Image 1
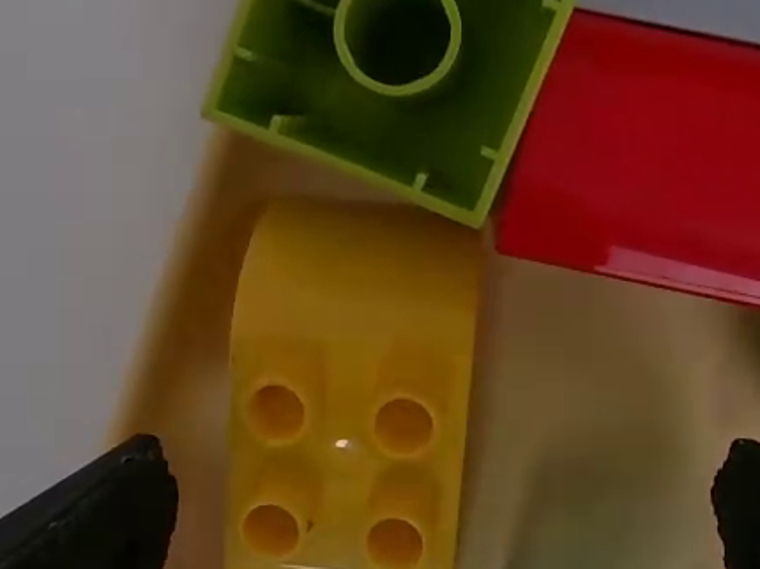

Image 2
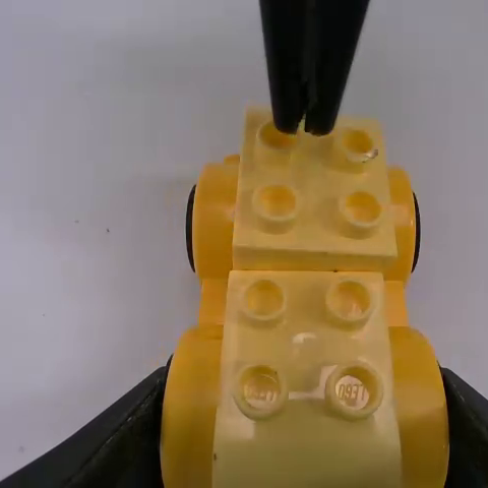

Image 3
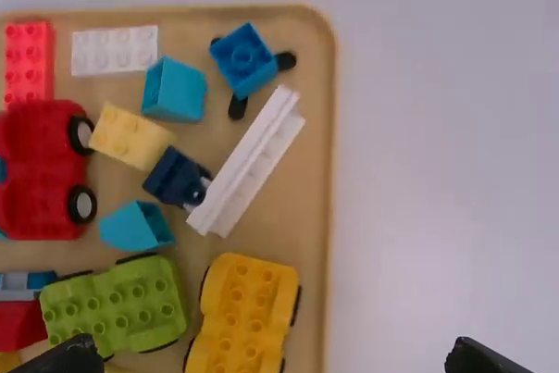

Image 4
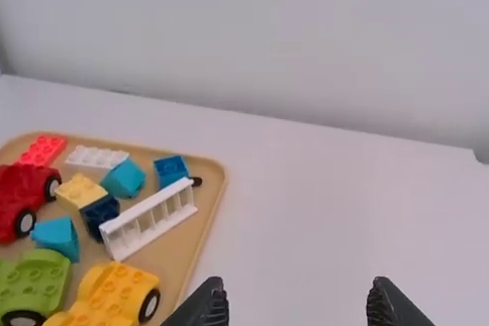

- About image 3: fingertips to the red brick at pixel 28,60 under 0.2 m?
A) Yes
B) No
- B)
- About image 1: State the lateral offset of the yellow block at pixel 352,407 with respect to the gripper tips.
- Left 0.012 m
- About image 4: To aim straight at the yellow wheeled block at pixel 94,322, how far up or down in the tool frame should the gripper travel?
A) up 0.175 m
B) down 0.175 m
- B)
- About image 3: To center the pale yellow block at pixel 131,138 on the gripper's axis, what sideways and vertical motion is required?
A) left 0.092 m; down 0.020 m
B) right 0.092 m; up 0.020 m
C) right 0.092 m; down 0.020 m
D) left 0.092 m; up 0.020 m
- D)
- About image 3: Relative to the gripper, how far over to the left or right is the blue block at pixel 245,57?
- Left 0.016 m
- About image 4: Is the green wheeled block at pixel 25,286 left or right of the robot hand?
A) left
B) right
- A)
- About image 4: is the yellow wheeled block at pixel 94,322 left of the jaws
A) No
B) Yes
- B)
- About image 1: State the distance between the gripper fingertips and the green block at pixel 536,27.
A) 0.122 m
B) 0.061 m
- B)
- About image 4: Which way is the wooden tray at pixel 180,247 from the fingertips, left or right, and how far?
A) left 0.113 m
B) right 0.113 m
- A)
